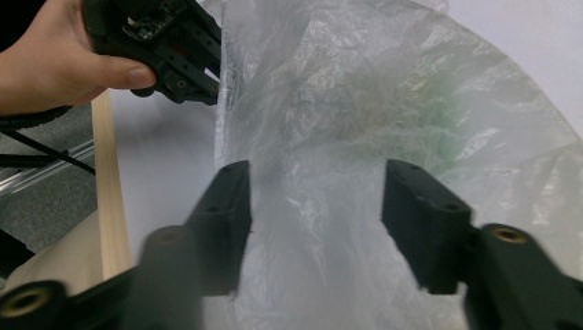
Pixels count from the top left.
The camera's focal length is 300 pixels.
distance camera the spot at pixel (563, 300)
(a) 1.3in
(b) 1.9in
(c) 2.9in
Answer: (b)
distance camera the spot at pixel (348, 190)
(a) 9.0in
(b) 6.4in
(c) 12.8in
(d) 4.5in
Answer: (a)
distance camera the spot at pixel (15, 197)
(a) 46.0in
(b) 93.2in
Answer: (a)
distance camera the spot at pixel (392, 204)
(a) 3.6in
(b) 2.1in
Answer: (a)
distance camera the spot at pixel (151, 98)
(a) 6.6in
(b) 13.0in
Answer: (b)
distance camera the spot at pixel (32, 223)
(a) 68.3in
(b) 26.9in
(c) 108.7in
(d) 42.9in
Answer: (d)
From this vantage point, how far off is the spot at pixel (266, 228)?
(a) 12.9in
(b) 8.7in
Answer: (b)
